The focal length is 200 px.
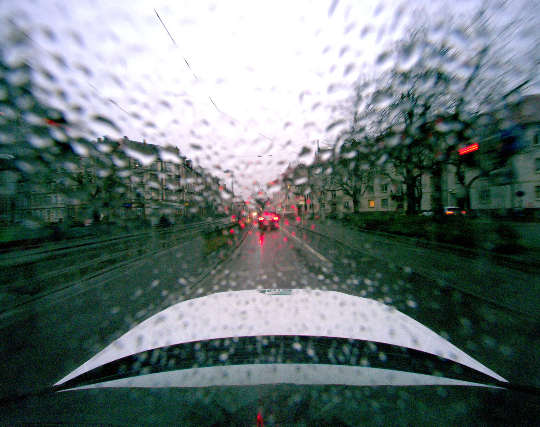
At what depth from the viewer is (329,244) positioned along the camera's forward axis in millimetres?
9587

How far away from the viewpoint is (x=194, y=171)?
66553mm

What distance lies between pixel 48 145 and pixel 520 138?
8.14 meters

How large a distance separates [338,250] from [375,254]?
1.35m

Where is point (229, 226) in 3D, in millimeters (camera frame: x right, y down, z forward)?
(-2159, 667, 9931)

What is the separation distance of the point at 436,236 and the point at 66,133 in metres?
10.6

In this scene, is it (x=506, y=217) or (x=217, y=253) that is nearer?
(x=217, y=253)

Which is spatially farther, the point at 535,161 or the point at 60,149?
the point at 535,161

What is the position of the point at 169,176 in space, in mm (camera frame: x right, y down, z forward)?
(-27038, -9088, 52244)

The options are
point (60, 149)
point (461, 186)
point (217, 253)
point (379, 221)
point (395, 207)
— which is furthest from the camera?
point (395, 207)

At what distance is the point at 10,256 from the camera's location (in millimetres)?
2035

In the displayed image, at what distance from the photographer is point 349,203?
48282 millimetres

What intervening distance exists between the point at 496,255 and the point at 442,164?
6.08m

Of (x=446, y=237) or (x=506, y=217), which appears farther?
(x=506, y=217)

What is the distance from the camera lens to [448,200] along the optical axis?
3135 centimetres

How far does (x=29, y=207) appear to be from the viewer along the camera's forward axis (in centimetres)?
214

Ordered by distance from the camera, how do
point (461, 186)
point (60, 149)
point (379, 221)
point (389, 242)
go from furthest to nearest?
point (461, 186)
point (379, 221)
point (389, 242)
point (60, 149)

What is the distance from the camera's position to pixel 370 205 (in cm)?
4488

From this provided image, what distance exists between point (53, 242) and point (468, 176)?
1584 inches

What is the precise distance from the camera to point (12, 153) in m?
17.7

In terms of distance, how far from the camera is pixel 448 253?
679cm

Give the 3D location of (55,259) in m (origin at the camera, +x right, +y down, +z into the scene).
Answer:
(-2.05, 0.44, 1.89)

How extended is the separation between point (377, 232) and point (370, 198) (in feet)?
120
